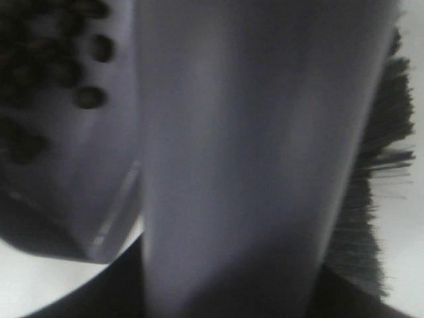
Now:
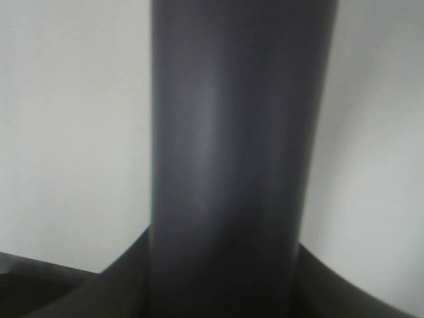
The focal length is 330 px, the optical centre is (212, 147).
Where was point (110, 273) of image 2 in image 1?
on the gripper
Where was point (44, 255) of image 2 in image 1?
out of view
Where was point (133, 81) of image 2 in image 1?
out of view
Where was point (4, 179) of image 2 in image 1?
out of view
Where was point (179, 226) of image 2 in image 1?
moved
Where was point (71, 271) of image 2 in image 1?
out of view
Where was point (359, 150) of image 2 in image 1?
out of view
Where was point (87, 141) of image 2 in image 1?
out of view
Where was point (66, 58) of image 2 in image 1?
out of view
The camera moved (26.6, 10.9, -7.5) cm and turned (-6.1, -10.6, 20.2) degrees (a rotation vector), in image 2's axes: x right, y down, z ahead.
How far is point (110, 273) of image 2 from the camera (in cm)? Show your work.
Same point in image 1: it moves with the camera, so can't triangulate
Depth ≈ 7.6 cm
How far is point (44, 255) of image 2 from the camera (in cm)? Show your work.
Same point in image 1: out of view, so can't triangulate
Depth ≈ 29.5 cm
